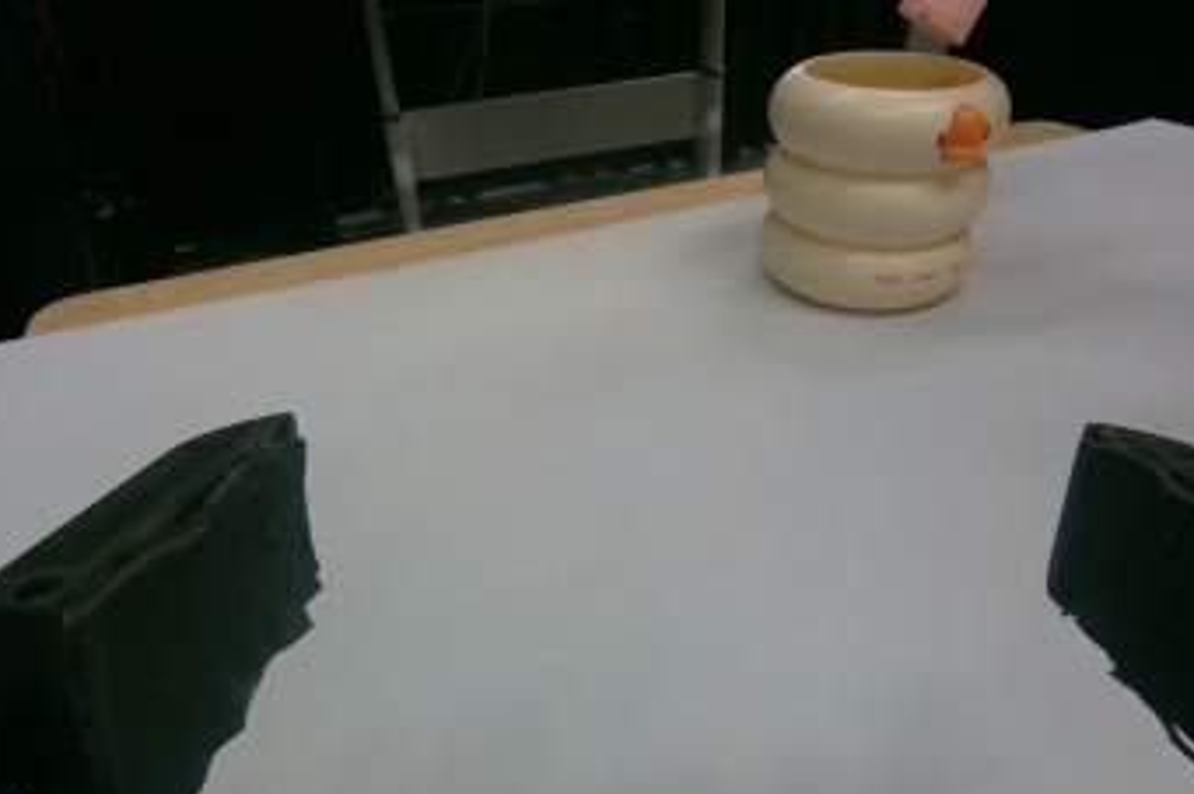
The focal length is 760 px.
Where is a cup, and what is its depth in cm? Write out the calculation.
Pixel: (891, 120)
Endpoints: (764, 172), (987, 188)
Span in pixels = √((987 − 764)² + (188 − 172)²) = 224 px
Physical span ≈ 9.6 cm
Distance = focal length × physical span / span in pixels = 760 × 9.6 / 224 = 32.6 cm
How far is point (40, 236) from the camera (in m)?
1.057
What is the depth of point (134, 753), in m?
0.060
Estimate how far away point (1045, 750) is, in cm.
17.9
